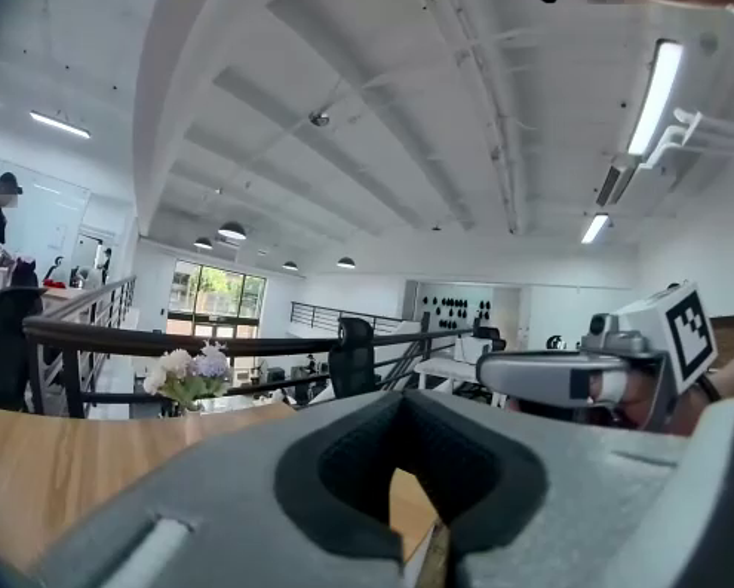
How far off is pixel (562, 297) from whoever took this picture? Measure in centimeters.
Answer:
416.1cm
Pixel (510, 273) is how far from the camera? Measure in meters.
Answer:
4.851m
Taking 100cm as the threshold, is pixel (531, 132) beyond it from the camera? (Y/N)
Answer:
Y
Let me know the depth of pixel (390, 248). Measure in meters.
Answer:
6.493m
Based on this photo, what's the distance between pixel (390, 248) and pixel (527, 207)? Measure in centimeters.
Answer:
383.4cm
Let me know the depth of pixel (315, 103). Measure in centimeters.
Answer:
250.4cm
